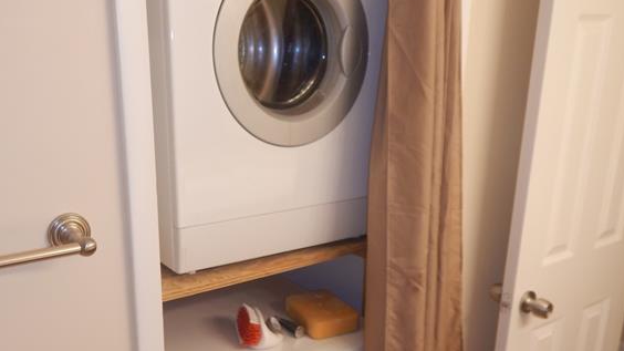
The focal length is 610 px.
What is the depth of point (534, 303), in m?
1.595
